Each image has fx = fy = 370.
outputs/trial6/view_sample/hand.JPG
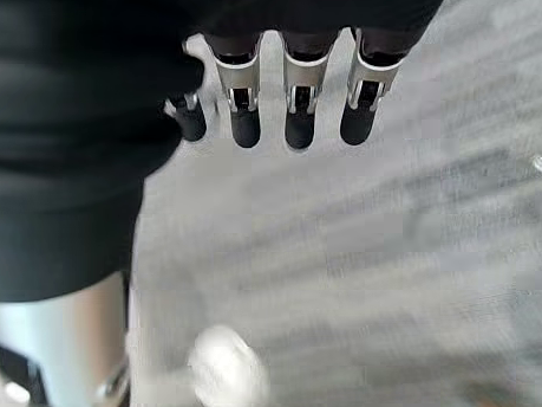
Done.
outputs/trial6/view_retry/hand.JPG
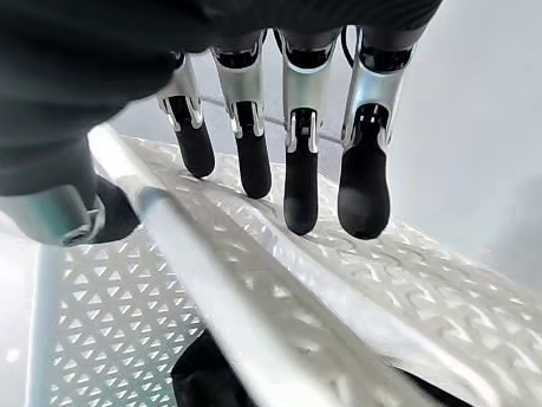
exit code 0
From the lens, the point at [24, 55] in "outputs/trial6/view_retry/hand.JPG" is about 5 centimeters away.
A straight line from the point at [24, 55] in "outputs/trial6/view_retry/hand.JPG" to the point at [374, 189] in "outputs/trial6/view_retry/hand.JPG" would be 10 centimeters long.
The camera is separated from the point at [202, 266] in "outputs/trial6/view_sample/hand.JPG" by 80 centimeters.
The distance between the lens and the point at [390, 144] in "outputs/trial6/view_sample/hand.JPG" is 65 centimeters.
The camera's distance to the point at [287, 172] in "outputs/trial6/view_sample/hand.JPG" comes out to 74 centimeters.
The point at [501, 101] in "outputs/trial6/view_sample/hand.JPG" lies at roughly 57 centimeters from the camera.
